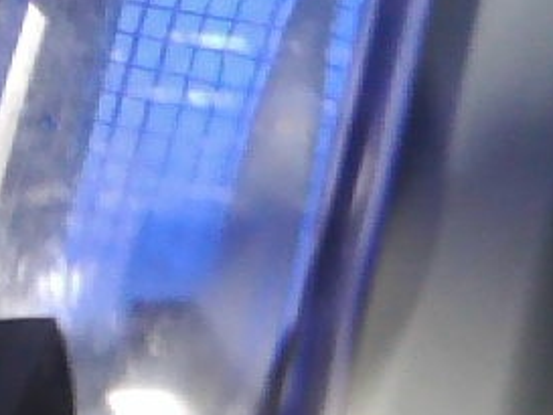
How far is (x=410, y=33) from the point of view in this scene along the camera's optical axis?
0.18 meters

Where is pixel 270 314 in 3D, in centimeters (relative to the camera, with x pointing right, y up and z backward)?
(-0.1, -2.1, -19.6)

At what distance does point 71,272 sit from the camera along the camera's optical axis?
20.9cm

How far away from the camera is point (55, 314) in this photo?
20.5 centimetres

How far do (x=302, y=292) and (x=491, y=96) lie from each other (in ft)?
0.16

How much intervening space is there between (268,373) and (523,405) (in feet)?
0.15

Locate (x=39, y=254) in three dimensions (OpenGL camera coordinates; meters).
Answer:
(-0.049, -0.009, -0.211)

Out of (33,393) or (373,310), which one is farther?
(373,310)

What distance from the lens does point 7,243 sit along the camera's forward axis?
0.21 metres

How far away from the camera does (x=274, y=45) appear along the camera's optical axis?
0.712 feet

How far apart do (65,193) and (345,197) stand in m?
0.06

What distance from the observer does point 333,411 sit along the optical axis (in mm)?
174

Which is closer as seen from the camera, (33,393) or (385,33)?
(33,393)

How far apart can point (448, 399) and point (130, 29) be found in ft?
0.34

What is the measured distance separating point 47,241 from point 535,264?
100mm

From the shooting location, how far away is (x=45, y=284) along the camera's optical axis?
0.21 meters

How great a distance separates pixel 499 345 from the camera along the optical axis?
0.17 metres

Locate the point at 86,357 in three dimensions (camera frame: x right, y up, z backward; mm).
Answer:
(-37, -29, -202)

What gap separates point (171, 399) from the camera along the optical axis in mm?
194

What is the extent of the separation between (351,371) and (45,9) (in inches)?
4.28
